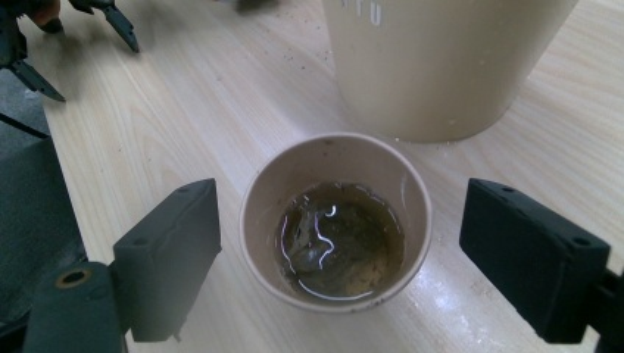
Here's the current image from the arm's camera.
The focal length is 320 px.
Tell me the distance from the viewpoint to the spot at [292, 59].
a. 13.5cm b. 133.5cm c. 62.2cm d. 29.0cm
d. 29.0cm
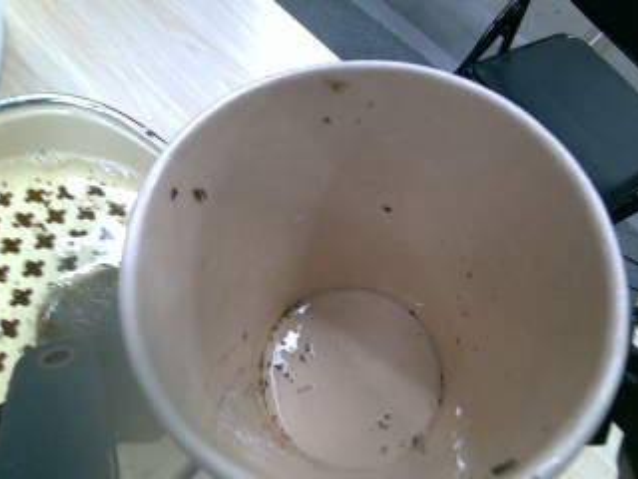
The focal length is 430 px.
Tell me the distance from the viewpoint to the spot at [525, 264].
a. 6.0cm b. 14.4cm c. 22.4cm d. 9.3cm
d. 9.3cm
